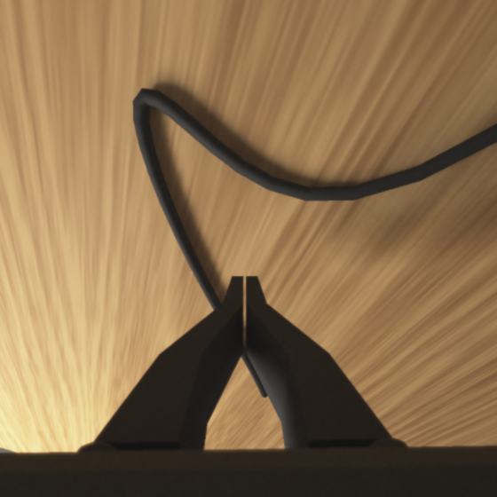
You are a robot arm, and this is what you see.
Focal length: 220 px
Depth-wise, along the approach, the spot at x=283, y=167 lies in front of the fingers by 2 cm.
From the hand's current position, the spot at x=283, y=167 is to the right.
The horizontal and vertical correction to target the spot at x=403, y=209 is 7 cm to the right and 3 cm up.
